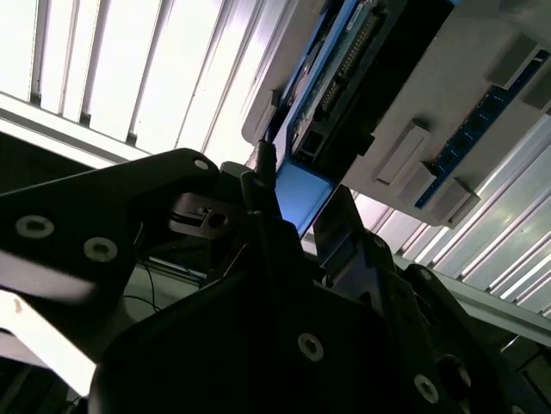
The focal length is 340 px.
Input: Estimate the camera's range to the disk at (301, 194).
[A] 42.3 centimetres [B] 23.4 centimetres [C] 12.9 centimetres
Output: [C]
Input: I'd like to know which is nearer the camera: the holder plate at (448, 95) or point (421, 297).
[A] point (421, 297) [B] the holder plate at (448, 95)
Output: [A]
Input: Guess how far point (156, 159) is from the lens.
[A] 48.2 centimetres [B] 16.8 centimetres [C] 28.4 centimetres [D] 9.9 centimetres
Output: [D]
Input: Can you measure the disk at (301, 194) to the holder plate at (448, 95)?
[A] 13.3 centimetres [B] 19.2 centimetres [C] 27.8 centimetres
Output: [B]
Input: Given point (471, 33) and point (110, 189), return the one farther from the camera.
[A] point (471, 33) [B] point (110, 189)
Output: [A]
